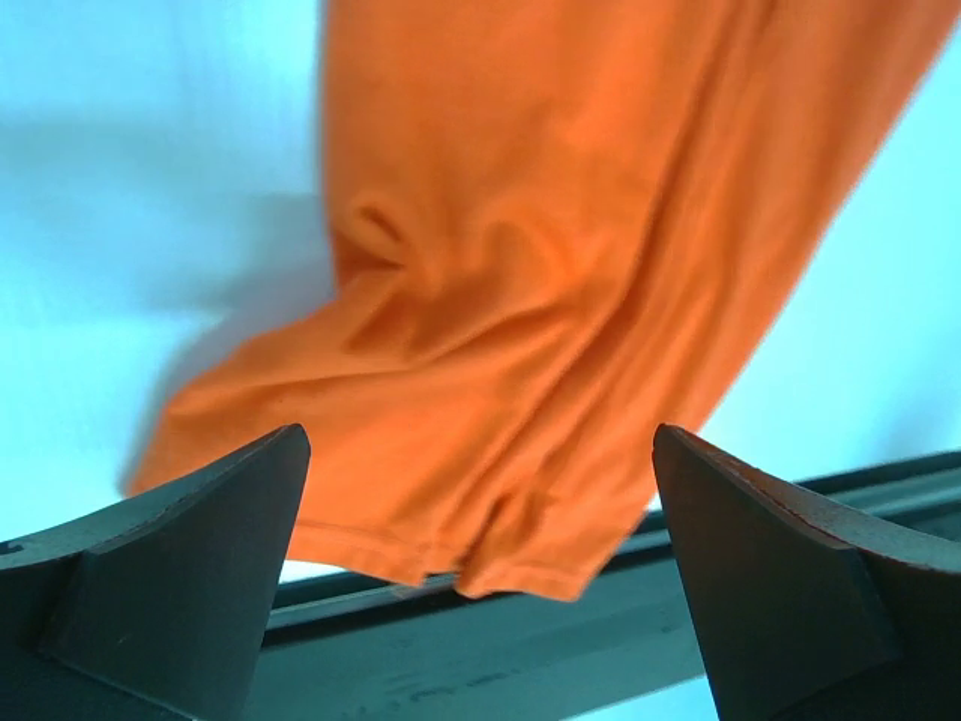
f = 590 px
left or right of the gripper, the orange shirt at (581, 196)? right
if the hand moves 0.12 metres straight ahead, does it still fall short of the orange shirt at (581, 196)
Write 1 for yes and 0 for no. 0
